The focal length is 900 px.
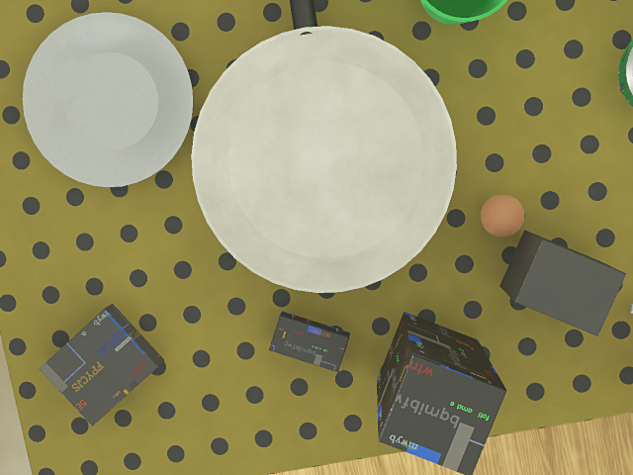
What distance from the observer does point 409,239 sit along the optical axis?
2.731 ft

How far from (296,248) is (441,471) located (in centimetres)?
96.5

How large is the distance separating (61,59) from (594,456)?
4.111 feet

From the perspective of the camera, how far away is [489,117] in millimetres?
846

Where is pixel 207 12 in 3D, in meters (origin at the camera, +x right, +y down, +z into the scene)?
(-0.103, -0.213, 0.853)

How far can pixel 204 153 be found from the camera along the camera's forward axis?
32.72 inches

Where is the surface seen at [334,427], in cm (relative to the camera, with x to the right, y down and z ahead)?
(1.8, 18.5, 88.3)

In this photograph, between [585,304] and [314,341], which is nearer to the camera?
[585,304]

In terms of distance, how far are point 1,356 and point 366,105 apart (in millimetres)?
523

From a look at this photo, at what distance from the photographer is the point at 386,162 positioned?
33.53 inches

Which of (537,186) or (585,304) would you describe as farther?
(537,186)

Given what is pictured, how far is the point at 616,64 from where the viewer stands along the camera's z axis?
0.835 metres

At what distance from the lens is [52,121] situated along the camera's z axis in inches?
33.90

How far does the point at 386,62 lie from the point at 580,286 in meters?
0.263

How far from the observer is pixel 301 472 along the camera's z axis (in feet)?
5.604

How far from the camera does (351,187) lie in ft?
2.808

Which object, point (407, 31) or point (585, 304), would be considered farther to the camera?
point (407, 31)
